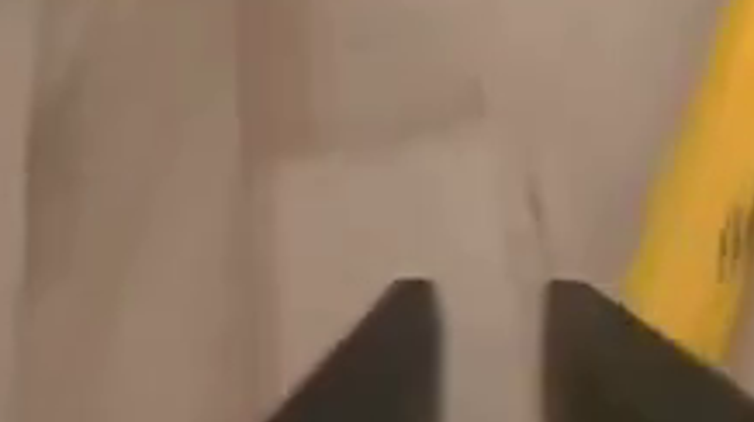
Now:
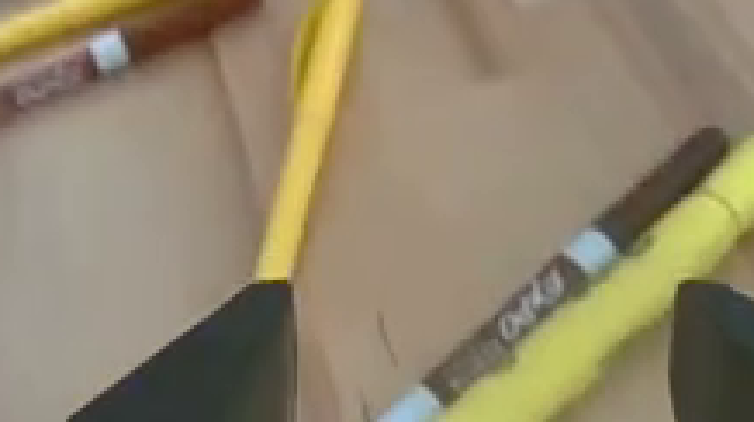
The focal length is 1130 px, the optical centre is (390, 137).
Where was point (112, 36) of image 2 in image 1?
out of view
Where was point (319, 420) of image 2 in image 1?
out of view
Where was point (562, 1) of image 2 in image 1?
out of view
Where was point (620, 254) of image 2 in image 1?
out of view
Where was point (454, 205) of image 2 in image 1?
out of view
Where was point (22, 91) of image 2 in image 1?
out of view
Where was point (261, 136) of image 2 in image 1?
out of view
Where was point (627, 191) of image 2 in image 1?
out of view
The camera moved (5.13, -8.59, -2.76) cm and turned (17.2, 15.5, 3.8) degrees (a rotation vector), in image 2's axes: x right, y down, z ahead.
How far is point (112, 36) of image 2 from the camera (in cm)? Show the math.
In image 1: out of view, so can't triangulate
Depth ~ 34.8 cm
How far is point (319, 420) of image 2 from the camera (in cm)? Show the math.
In image 1: out of view, so can't triangulate
Depth ~ 26.5 cm
